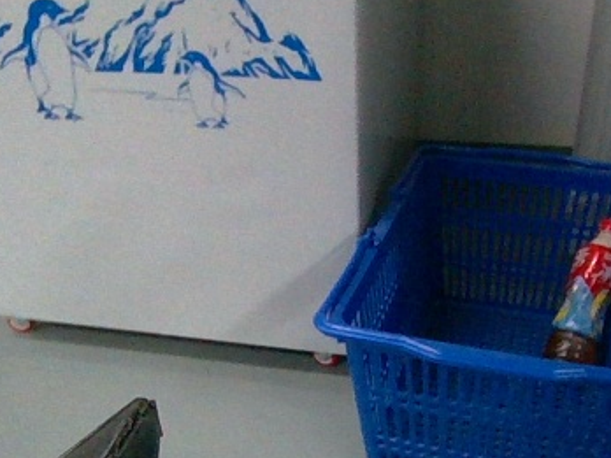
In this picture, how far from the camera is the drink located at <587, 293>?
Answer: 78.8 cm.
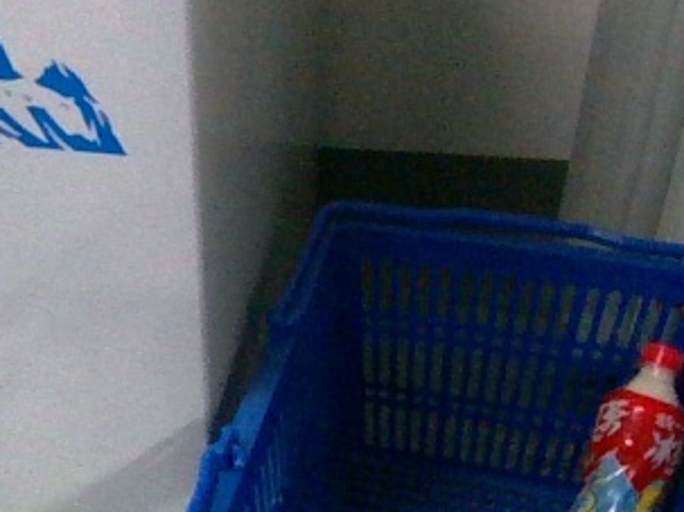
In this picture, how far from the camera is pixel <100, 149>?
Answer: 44.1 cm.
